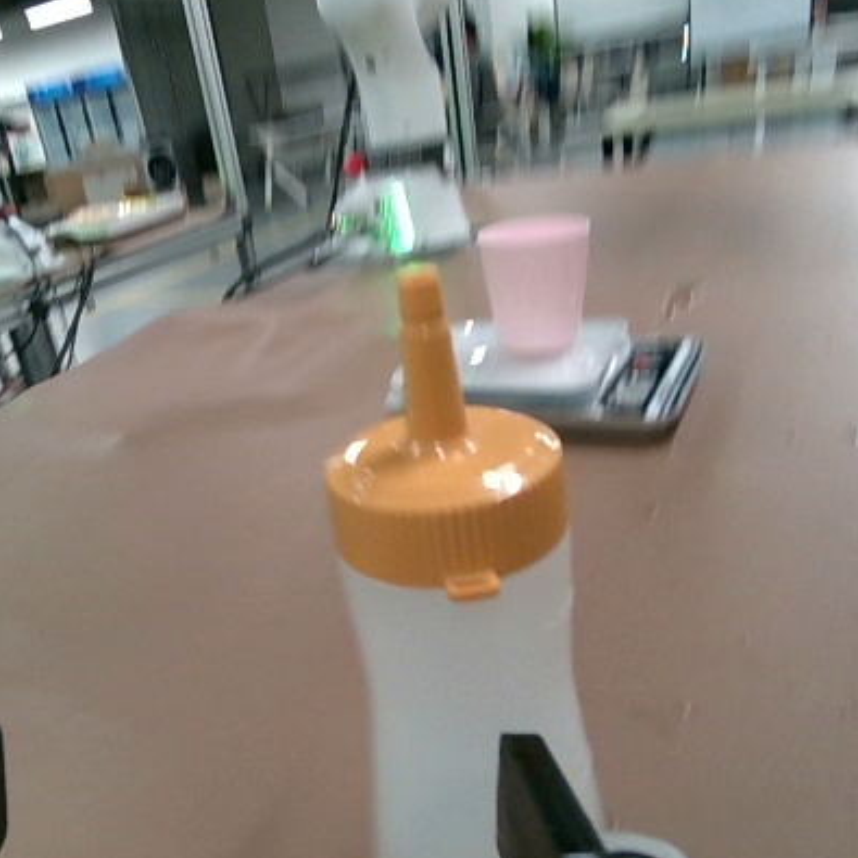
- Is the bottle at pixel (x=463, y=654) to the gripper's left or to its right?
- right
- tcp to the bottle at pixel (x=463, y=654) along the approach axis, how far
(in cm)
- 1.8 cm
